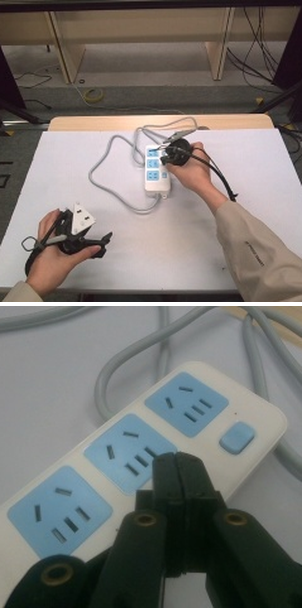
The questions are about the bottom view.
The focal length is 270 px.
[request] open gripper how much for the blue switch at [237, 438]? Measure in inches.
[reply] ~0.4 in
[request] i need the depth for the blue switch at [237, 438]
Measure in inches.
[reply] ~5.3 in
